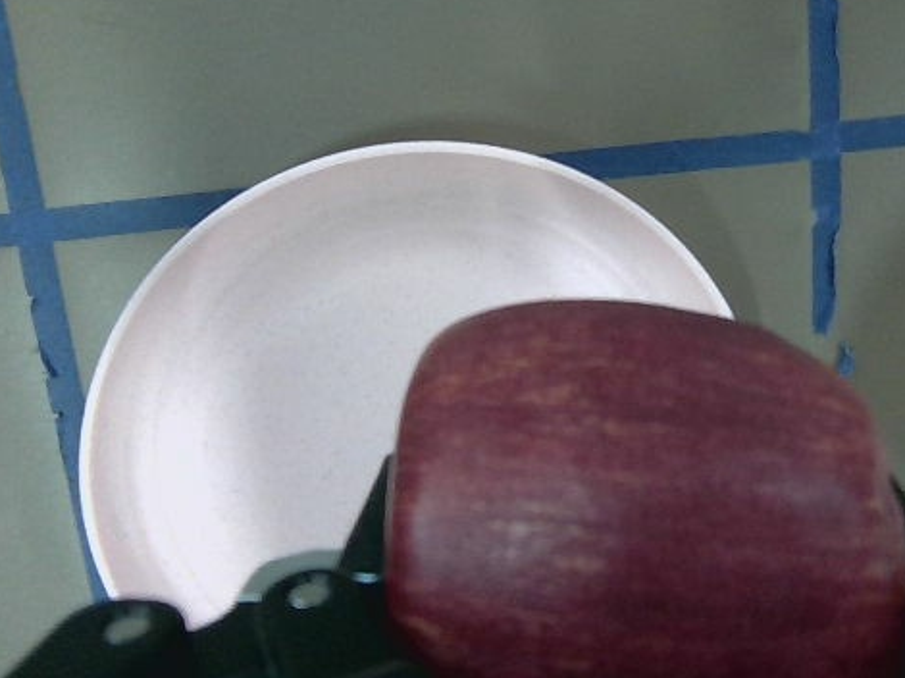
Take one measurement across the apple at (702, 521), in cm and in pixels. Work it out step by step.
Physical span ≈ 6.6 cm
Edges: (387, 521), (902, 521)
Span in the image = 902 - 387 = 515 px
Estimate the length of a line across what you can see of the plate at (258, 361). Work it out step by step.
Physical span ≈ 17.3 cm
Edges: (82, 495), (604, 183)
Span in the image = √((604 - 82)² + (495 - 183)²) = 608 px
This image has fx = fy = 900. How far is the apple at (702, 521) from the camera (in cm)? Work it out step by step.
Depth = focal length × physical span / span in the image = 900 × 6.6 / 515 = 11.5 cm
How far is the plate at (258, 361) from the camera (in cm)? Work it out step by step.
Depth = focal length × physical span / span in the image = 900 × 17.3 / 608 = 25.6 cm
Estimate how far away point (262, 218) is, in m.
0.251
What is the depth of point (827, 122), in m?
0.284
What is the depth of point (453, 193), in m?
0.262
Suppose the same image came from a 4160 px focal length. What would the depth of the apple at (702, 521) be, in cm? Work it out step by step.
Depth = focal length × physical span / span in the image = 4160 × 6.6 / 515 = 53.3 cm
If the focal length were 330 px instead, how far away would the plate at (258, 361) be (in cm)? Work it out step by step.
Depth = focal length × physical span / span in the image = 330 × 17.3 / 608 = 9.4 cm
